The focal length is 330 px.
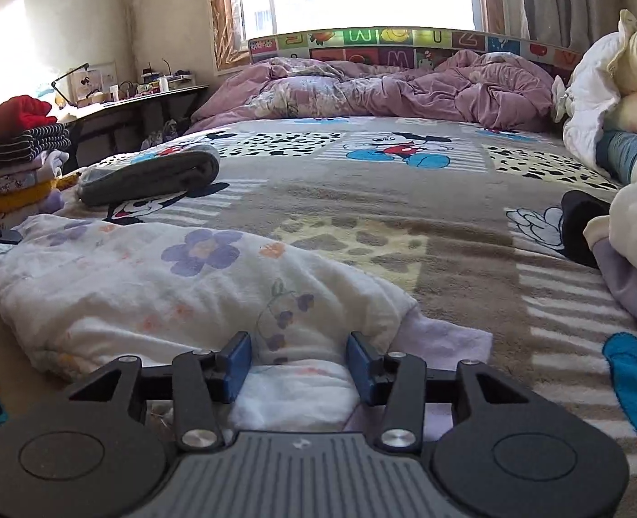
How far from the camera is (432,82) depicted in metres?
1.153

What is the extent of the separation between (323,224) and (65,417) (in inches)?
11.35

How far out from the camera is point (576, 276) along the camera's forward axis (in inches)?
8.55

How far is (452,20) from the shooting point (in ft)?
4.148

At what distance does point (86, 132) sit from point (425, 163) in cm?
194.3

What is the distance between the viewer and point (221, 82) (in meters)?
1.695

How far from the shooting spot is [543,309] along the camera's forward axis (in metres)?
0.189

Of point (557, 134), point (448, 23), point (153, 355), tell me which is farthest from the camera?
point (448, 23)

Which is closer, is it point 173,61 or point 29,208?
point 29,208

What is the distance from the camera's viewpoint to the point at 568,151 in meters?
0.689

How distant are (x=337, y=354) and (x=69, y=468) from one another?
103 mm

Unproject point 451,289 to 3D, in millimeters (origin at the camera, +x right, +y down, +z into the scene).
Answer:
(92, 20, 220)

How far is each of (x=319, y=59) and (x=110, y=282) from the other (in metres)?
1.649

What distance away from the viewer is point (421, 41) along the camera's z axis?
1.260 metres

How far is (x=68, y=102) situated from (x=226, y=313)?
6.629 ft

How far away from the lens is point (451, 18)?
1260 millimetres

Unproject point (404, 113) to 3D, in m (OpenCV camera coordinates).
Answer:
(0.316, -0.525, 1.123)

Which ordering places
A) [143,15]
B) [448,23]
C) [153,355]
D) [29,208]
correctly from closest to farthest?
[153,355], [29,208], [448,23], [143,15]

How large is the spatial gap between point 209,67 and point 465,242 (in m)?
1.922

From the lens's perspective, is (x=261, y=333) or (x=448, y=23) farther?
(x=448, y=23)

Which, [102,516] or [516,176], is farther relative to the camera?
[516,176]

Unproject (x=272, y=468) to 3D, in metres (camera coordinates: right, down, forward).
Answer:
(-0.007, 0.035, 0.049)

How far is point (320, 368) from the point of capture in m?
0.120
